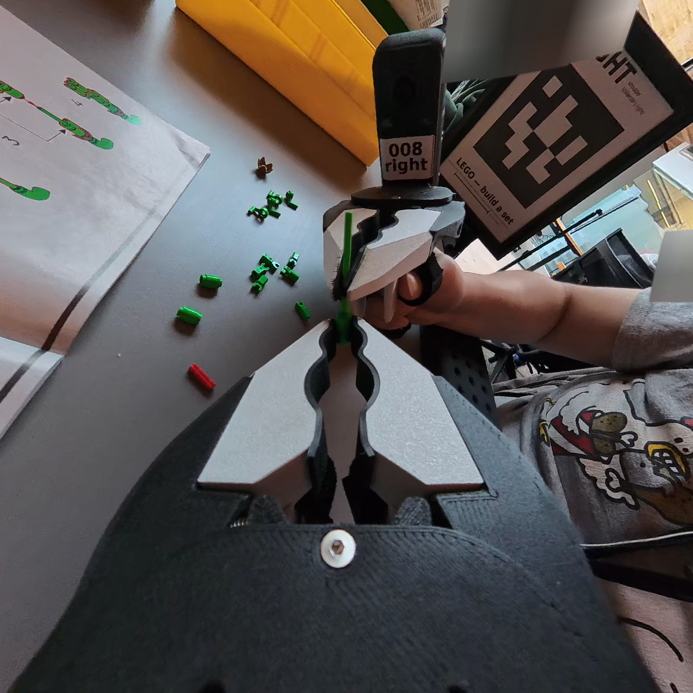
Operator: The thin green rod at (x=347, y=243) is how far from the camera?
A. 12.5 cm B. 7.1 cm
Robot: A
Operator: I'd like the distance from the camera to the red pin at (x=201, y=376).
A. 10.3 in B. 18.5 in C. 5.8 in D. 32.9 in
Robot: C
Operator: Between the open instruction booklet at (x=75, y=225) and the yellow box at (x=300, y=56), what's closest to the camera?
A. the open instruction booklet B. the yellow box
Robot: A
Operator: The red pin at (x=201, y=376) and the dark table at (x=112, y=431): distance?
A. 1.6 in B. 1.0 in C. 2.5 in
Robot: A
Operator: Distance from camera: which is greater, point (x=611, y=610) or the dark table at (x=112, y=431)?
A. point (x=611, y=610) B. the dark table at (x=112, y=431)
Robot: A
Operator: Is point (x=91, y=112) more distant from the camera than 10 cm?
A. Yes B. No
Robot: A
